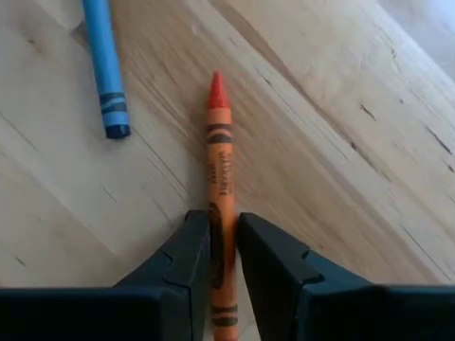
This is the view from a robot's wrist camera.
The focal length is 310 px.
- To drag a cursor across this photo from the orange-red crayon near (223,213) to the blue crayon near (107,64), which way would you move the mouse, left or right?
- left
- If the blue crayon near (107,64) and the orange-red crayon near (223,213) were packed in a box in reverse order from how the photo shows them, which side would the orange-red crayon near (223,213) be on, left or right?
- left
